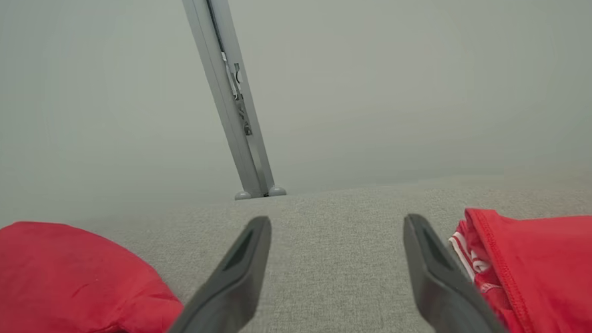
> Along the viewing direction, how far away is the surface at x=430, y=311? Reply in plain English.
It's about 7.6 centimeters away.
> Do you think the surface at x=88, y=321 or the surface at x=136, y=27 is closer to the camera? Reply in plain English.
Closer: the surface at x=88, y=321
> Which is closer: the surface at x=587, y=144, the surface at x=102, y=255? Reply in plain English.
The surface at x=102, y=255 is nearer.
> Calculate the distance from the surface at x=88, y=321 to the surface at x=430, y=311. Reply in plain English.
21.8 centimeters or so.
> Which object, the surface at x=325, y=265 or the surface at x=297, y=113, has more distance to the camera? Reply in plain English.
My answer is the surface at x=297, y=113.
